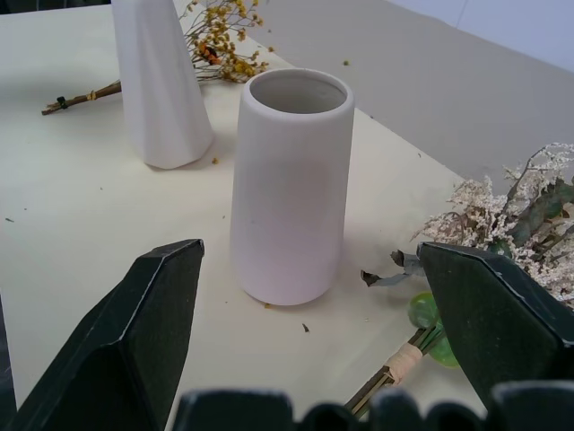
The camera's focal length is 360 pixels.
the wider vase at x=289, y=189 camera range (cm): 18.3
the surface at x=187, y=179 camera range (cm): 35.0
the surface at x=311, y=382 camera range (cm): 21.9
